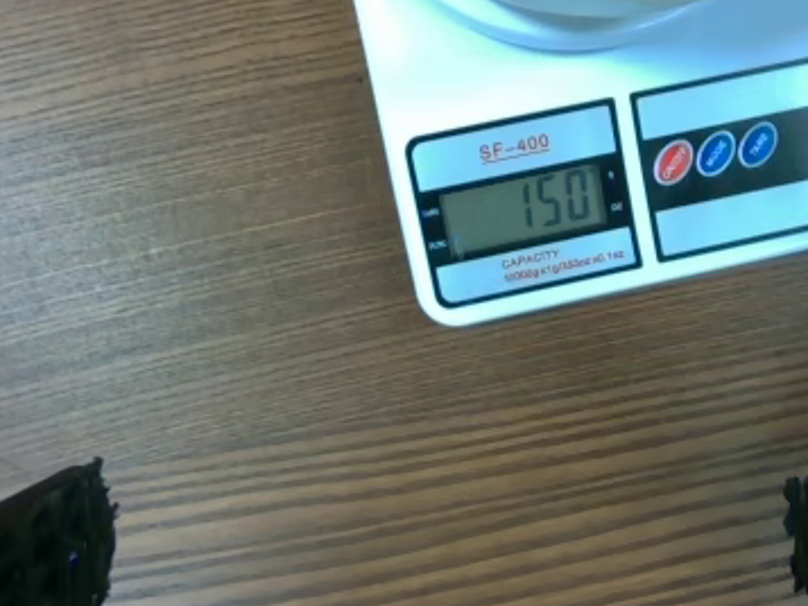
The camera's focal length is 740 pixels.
Q: Would the gripper have to move left or right to meet the display?
A: Right
Q: With a tolerance of 0.02 meters, is the gripper pointed at the scale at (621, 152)?
A: No
Q: What is the forward (approach-axis) distance from the jaw tips to the display?
A: 0.148 meters
